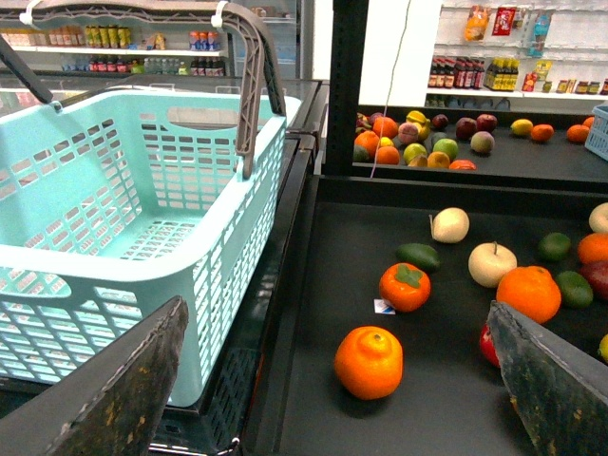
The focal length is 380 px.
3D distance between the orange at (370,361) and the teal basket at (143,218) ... 38.1 centimetres
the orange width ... 9.2 centimetres
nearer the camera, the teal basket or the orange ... The orange
